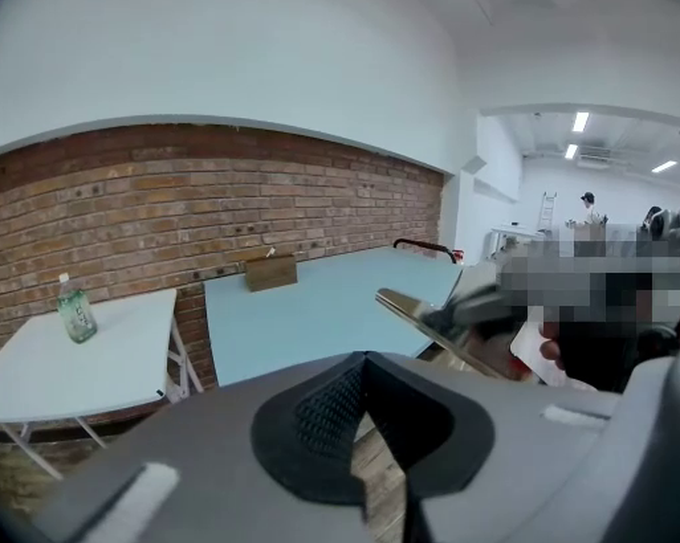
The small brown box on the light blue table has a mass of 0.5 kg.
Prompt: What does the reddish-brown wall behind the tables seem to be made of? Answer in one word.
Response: Brick

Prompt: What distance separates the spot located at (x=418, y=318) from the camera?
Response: 15.0 cm

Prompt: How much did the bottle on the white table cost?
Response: Can't tell from the photo.

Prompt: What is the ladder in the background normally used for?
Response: Climbing to reach high places.

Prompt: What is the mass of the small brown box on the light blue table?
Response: The small brown box has a mass of 0.5 kg.

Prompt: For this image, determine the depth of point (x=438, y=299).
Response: 66.7 cm

